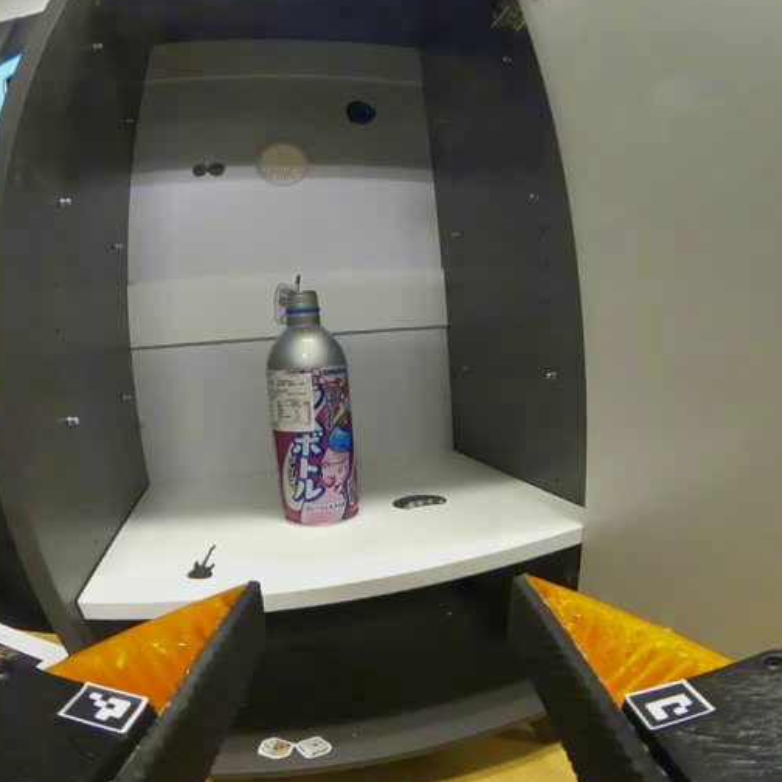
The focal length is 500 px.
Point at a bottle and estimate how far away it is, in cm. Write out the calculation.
Position in the image: (312, 413)
Edge pixels: (267, 404), (350, 398)
Apparent span = √((350 - 267)² + (404 - 398)²) = 83 px
True span ≈ 6.0 cm
Depth = focal length · true span / apparent span = 500 · 6.0 / 83 = 36.1 cm
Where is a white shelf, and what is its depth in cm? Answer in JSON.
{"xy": [340, 550], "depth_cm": 30.8}
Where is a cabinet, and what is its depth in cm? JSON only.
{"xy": [61, 320], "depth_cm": 26.3}
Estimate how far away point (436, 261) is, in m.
0.542
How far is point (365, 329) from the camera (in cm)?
52.0
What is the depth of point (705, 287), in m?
0.205
